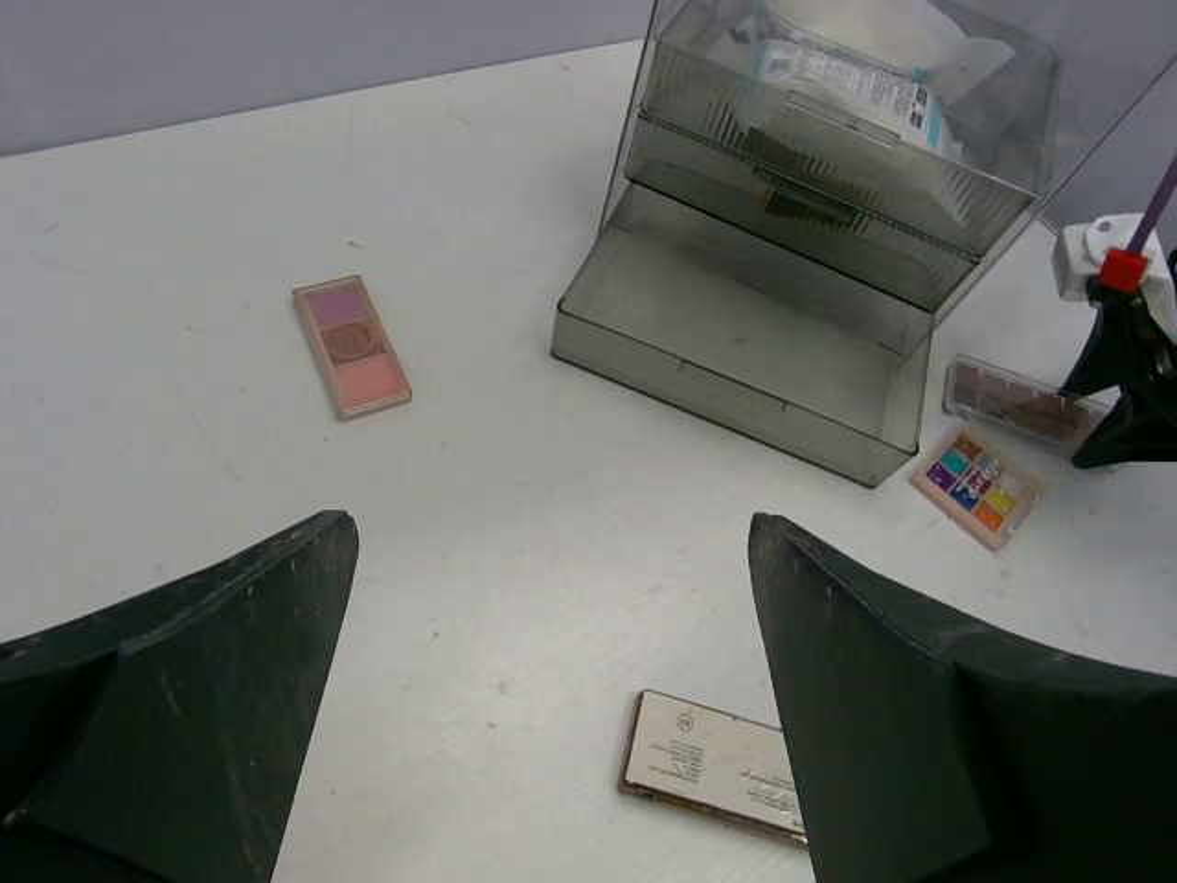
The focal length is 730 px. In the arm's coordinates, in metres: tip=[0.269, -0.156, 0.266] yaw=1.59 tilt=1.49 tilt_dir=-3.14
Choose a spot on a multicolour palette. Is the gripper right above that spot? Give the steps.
Multicolour palette: pixel (975, 482)
Spot straight below the gripper: (477, 767)
Error right in the image: about 0.324 m
Error up in the image: about 0.189 m
Image right, in the arm's axes = (cos(yaw), sin(yaw)) = (cos(1.59), sin(1.59)) = (-0.019, 1.000)
Image up, in the arm's axes = (-sin(yaw), cos(yaw)) = (-1.000, -0.019)
Move = error right * image right + error up * image up = 0.324 * (-0.019, 1.000) + 0.189 * (-1.000, -0.019) = (-0.195, 0.320) m
Target = tip + move = (0.269, -0.156) + (-0.195, 0.320) = (0.074, 0.164) m
Length of the move = sqrt((-0.195)^2 + 0.320^2) = 0.375 m
Lined up (within 0.02 m)? 0.375 >= 0.02, so no
